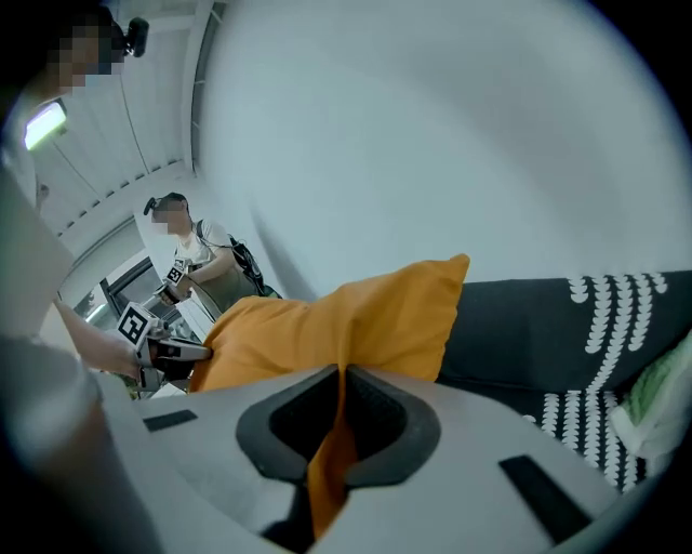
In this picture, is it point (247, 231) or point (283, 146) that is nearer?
point (283, 146)

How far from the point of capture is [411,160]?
33.2 centimetres

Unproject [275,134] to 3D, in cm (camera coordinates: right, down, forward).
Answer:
(-30.1, -61.3, 52.6)

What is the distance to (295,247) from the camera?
80.9 cm

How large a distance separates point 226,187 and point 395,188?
1300 mm

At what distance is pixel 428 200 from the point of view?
0.360 metres

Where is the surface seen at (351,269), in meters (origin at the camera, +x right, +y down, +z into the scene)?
(0.022, -0.039, 0.656)

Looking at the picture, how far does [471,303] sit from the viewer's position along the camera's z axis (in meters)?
0.350

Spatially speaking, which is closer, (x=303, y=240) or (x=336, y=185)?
(x=336, y=185)

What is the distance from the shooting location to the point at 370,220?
0.498 m

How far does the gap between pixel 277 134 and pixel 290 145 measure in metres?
0.105

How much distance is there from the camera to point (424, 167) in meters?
0.322

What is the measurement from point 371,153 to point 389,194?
0.126 metres

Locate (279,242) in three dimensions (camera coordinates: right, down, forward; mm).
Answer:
(-380, -208, 881)

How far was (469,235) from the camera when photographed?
1.097 feet

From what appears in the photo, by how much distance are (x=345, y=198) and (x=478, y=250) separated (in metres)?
0.420

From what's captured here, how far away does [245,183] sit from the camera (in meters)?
0.821

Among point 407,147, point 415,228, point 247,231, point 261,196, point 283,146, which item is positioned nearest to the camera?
point 407,147

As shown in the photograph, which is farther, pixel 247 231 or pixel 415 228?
pixel 247 231

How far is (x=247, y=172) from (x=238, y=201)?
284 mm

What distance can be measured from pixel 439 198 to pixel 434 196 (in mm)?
14

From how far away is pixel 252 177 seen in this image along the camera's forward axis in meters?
0.756

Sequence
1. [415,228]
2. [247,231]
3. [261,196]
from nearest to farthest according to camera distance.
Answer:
[415,228], [261,196], [247,231]
